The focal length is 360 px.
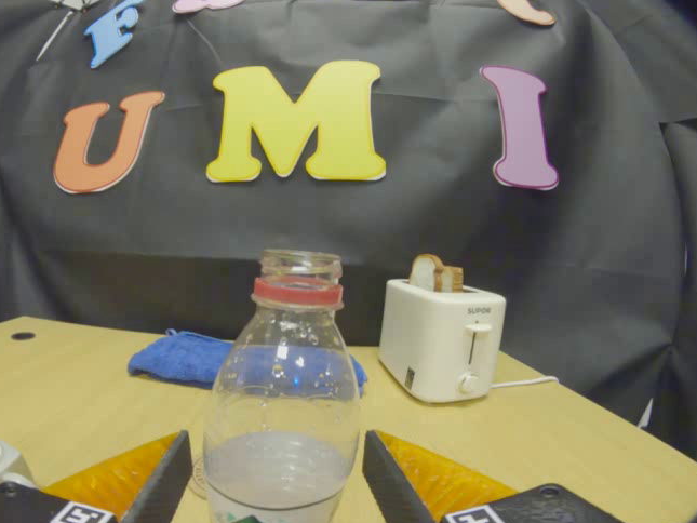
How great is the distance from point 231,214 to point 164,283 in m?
0.221

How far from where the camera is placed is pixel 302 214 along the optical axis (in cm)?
64.6

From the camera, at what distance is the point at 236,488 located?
9.6cm

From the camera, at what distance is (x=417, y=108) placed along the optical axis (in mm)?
631

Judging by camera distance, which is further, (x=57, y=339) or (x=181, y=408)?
(x=57, y=339)

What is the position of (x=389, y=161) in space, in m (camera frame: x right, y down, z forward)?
(0.083, -0.214, 0.636)

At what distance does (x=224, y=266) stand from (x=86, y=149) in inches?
21.78

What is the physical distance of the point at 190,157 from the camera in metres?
0.665

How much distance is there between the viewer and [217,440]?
10.5 cm

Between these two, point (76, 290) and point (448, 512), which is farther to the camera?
point (76, 290)

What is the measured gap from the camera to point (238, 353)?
11.6 cm

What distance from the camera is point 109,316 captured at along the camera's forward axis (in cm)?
66.0

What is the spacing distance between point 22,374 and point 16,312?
23.43 inches

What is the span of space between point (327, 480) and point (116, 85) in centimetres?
107.9

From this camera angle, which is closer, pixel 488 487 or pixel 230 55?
pixel 488 487

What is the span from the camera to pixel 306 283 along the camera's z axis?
4.75 inches

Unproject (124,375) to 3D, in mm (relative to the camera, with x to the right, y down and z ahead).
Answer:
(-319, 187, 403)
